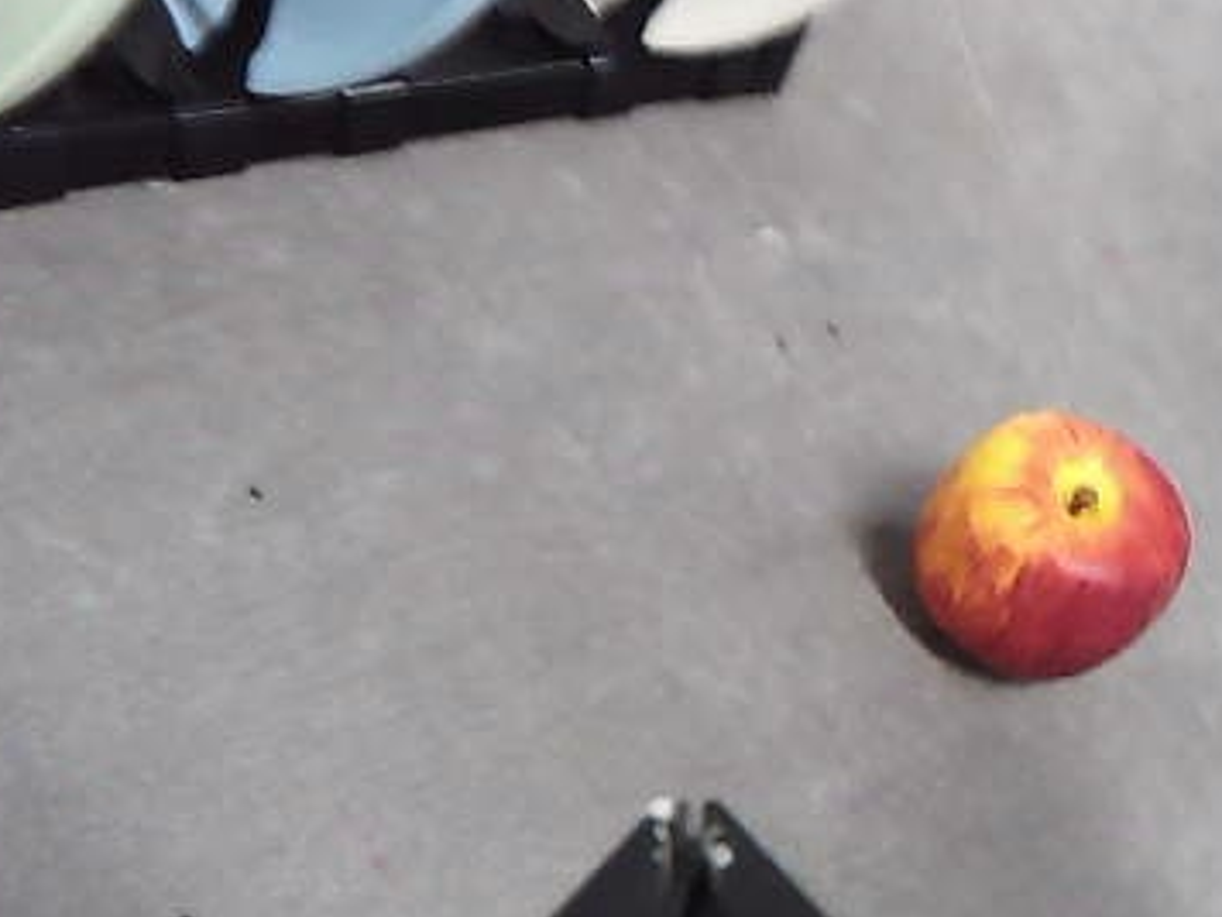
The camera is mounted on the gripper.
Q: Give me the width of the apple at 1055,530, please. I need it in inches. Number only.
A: 3.0
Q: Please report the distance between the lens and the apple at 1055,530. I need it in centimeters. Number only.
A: 42.1
